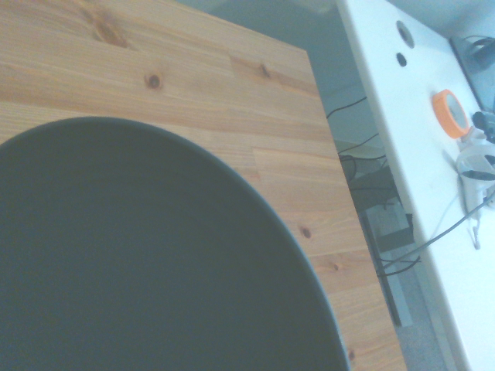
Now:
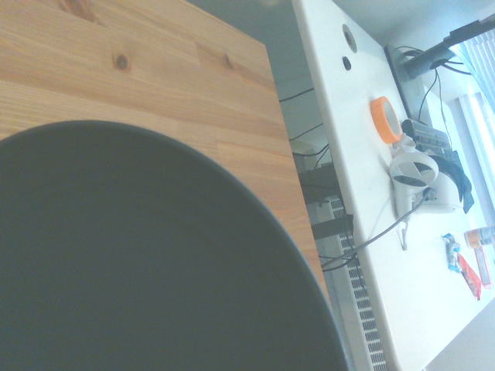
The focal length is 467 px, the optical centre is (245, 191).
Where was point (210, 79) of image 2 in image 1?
[245, 89]
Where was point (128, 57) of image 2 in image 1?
[160, 76]
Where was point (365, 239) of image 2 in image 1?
[427, 238]
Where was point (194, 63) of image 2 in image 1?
[228, 76]
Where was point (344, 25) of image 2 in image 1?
[398, 21]
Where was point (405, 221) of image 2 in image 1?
[476, 218]
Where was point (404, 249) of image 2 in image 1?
[477, 248]
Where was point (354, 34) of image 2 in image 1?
[411, 29]
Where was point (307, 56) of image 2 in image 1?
[355, 56]
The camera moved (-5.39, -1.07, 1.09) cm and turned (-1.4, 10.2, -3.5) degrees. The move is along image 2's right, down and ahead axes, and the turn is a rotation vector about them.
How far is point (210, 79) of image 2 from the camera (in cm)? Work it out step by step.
Match in image 1: (245, 89)
Lens distortion: small
With the camera's turn undone = (245, 89) rotated by (1.4, -10.2, 3.5) degrees = (168, 73)
Disparity in x = 168 − 210 = -42 px
Pixels from centre = 168 − 245 = -77 px
Depth = (focal length × move right − pixels from centre × move ahead) ÷ disparity = (467 × (-5.39) − (-77) × 1.09) ÷ (-42) = (-2517.13 − (-83.93)) ÷ (-42) = -2433.2 ÷ (-42) = 57.9 cm
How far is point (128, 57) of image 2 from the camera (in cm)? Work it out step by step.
Match in image 1: (160, 76)
Lens distortion: small
With the camera's turn undone = (160, 76) rotated by (1.4, -10.2, 3.5) degrees = (78, 50)
Disparity in x = 78 − 128 = -50 px
Pixels from centre = 78 − 245 = -167 px
Depth = (focal length × move right − pixels from centre × move ahead) ÷ disparity = (467 × (-5.39) − (-167) × 1.09) ÷ (-50) = (-2517.13 − (-182.03)) ÷ (-50) = -2335.1 ÷ (-50) = 46.7 cm
